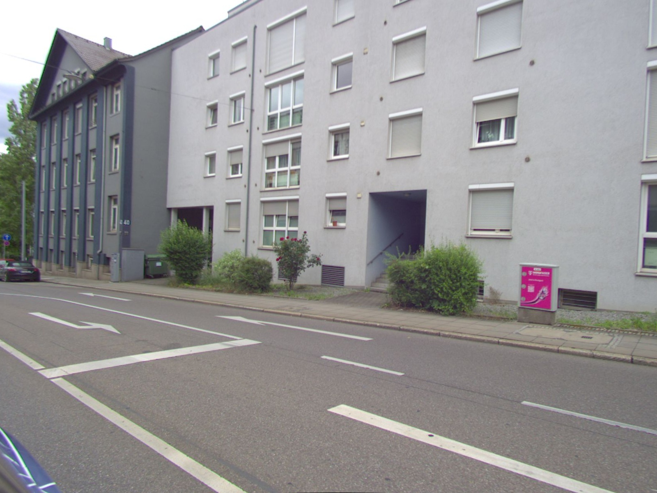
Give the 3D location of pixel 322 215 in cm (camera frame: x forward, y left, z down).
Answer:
(1717, 26, -125)

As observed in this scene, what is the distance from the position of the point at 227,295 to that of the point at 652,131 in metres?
14.2

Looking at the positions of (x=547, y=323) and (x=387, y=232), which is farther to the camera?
(x=387, y=232)

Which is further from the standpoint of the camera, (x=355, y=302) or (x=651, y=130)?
(x=355, y=302)

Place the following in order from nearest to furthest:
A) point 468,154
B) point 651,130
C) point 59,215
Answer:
point 651,130
point 468,154
point 59,215

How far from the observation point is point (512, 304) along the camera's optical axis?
464 inches

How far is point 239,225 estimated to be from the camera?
21.4m

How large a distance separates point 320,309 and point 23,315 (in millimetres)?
7597

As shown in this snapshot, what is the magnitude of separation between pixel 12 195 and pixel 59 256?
59.4 feet

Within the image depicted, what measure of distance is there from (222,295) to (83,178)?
1956 centimetres

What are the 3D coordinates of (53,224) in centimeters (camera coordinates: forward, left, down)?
(3533, 2324, -181)

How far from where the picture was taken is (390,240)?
16775 millimetres

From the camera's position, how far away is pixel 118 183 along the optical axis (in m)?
25.4

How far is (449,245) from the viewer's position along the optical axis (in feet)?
35.5

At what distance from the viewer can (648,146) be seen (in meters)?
9.91

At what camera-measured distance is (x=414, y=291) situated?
11.2m

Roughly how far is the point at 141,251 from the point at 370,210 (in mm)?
15872

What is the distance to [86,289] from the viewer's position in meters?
22.0

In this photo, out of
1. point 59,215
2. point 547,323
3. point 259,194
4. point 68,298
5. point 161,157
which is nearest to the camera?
point 547,323

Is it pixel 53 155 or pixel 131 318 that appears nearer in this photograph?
pixel 131 318

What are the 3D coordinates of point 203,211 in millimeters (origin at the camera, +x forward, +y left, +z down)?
(23826, 7167, -1953)

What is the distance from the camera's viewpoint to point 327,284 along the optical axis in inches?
666

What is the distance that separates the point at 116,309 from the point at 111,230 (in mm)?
16336
